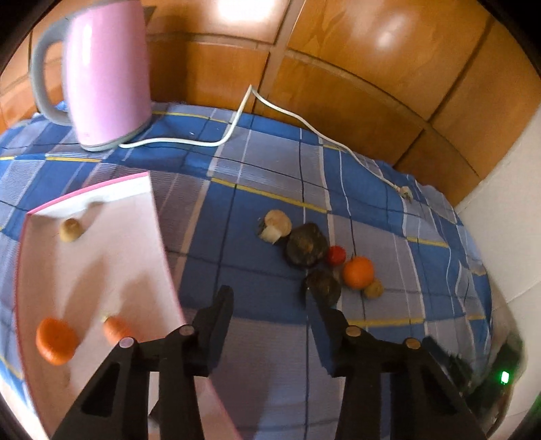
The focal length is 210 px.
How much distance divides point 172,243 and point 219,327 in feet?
0.446

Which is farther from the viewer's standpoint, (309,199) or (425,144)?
(425,144)

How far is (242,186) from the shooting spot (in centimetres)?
26.1

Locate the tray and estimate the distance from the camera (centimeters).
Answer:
[132,231], 18.2 centimeters

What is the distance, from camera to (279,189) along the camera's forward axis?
0.280 metres

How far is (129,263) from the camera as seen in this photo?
0.543ft

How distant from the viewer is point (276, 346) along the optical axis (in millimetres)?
172

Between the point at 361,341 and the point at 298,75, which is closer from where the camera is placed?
the point at 361,341

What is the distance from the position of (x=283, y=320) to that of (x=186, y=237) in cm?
12.7

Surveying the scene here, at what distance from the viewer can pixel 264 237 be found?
8.90 inches

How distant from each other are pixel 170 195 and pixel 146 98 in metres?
0.188

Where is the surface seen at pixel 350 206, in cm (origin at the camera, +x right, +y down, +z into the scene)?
(13.0, -4.6, 31.0)

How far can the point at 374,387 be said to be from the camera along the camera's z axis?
45 millimetres

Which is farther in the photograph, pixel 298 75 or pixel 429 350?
pixel 298 75

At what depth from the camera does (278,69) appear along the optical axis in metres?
0.303

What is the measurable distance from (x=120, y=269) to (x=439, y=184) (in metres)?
0.778

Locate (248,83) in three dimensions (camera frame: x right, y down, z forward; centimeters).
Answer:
(-4.0, -29.9, 32.8)

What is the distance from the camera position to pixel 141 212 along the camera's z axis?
19.5cm
